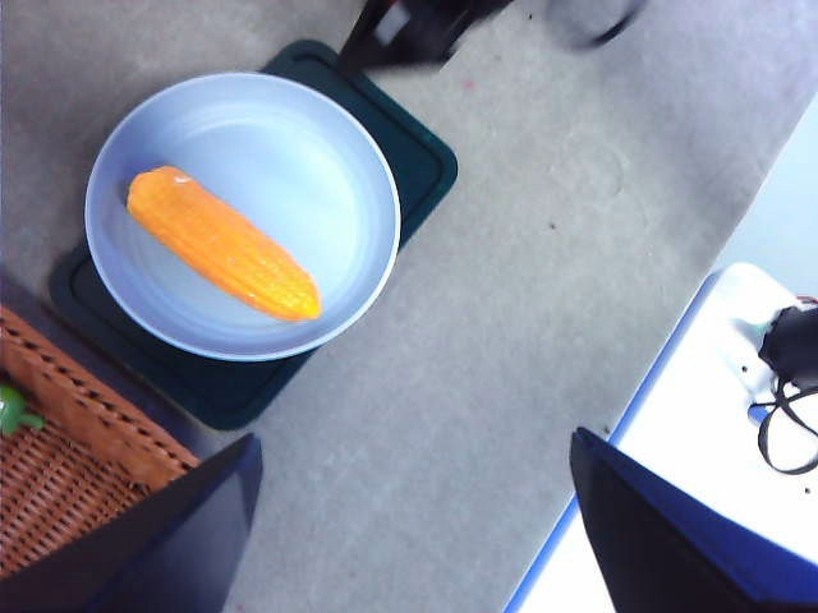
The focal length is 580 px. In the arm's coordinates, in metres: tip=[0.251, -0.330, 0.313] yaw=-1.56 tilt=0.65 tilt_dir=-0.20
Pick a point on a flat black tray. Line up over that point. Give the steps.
Flat black tray: at (422, 153)
Going straight down, the gripper lands at: (356, 465)
Gap right in the picture: about 0.047 m
Gap up in the picture: about 0.237 m
Picture right, in the arm's axes = (cos(yaw), sin(yaw)) = (cos(-1.56), sin(-1.56)) = (0.011, -1.000)
Picture up, in the arm's axes = (-sin(yaw), cos(yaw)) = (1.000, 0.011)
Move = gap right * picture right + gap up * picture up = 0.047 * (0.011, -1.000) + 0.237 * (1.000, 0.011) = (0.238, -0.044) m
Goal = tip + move = (0.251, -0.330) + (0.238, -0.044) = (0.489, -0.374) m
Length of the move = sqrt(0.238^2 + (-0.044)^2) = 0.242 m
Lined up already (within 0.02 m)? 0.242 >= 0.02, so no
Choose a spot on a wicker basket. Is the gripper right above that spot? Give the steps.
Wicker basket: at (64, 436)
Going straight down, the gripper lands at: (356, 465)
Gap right in the picture: about -0.180 m
Gap up in the picture: about 0.020 m
Picture right, in the arm's axes = (cos(yaw), sin(yaw)) = (cos(-1.56), sin(-1.56)) = (0.011, -1.000)
Picture up, in the arm's axes = (-sin(yaw), cos(yaw)) = (1.000, 0.011)
Move = gap right * picture right + gap up * picture up = -0.180 * (0.011, -1.000) + 0.020 * (1.000, 0.011) = (0.018, 0.180) m
Goal = tip + move = (0.251, -0.330) + (0.018, 0.180) = (0.269, -0.150) m
Length of the move = sqrt(0.018^2 + 0.180^2) = 0.181 m
Lined up (within 0.02 m)? 0.181 >= 0.02, so no
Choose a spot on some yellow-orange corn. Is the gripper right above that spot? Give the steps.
Yellow-orange corn: at (224, 244)
Going straight down, the gripper lands at: (356, 465)
Gap right in the picture: about -0.089 m
Gap up in the picture: about 0.136 m
Picture right, in the arm's axes = (cos(yaw), sin(yaw)) = (cos(-1.56), sin(-1.56)) = (0.011, -1.000)
Picture up, in the arm's axes = (-sin(yaw), cos(yaw)) = (1.000, 0.011)
Move = gap right * picture right + gap up * picture up = -0.089 * (0.011, -1.000) + 0.136 * (1.000, 0.011) = (0.135, 0.090) m
Goal = tip + move = (0.251, -0.330) + (0.135, 0.090) = (0.386, -0.240) m
Length of the move = sqrt(0.135^2 + 0.090^2) = 0.162 m
Lined up (within 0.02 m)? 0.162 >= 0.02, so no
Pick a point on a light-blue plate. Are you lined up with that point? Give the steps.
Light-blue plate: at (321, 153)
Going straight down, the gripper lands at: (356, 465)
Gap right in the picture: about -0.032 m
Gap up in the picture: about 0.228 m
Picture right, in the arm's axes = (cos(yaw), sin(yaw)) = (cos(-1.56), sin(-1.56)) = (0.011, -1.000)
Picture up, in the arm's axes = (-sin(yaw), cos(yaw)) = (1.000, 0.011)
Move = gap right * picture right + gap up * picture up = -0.032 * (0.011, -1.000) + 0.228 * (1.000, 0.011) = (0.228, 0.035) m
Goal = tip + move = (0.251, -0.330) + (0.228, 0.035) = (0.479, -0.295) m
Length of the move = sqrt(0.228^2 + 0.035^2) = 0.231 m
Lined up (within 0.02 m)? 0.231 >= 0.02, so no
